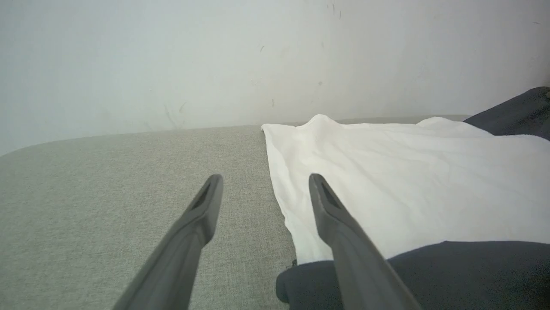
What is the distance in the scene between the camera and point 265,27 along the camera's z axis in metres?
0.47

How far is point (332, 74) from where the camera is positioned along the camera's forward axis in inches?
21.75

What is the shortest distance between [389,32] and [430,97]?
10.75 inches

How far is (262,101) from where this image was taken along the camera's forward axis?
55.7 cm

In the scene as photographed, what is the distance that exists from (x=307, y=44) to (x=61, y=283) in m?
0.55

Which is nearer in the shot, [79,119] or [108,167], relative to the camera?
[108,167]

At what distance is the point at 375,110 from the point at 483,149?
36.7cm

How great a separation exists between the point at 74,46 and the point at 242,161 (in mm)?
454

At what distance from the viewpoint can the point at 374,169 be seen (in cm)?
26.0

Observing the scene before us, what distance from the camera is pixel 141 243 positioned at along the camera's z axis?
17.7 cm

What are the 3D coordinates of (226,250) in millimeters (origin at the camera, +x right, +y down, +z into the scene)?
(-38, 82, 171)

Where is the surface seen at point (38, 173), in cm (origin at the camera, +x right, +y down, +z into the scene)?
(-31.7, 3.3, 27.1)

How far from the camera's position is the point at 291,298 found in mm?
121

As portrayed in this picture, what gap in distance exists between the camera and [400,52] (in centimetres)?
55.3

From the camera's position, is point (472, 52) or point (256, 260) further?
point (472, 52)

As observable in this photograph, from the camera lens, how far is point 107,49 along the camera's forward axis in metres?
0.43

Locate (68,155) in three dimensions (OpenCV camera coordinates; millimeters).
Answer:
(-309, 9, 309)

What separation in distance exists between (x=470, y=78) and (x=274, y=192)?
31.15 inches

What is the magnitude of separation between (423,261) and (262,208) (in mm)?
135

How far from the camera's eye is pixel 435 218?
7.78 inches

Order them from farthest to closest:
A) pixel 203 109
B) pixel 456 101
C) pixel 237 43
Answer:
pixel 456 101 → pixel 203 109 → pixel 237 43

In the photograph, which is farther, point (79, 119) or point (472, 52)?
point (472, 52)

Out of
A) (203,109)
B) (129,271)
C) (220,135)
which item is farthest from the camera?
(203,109)
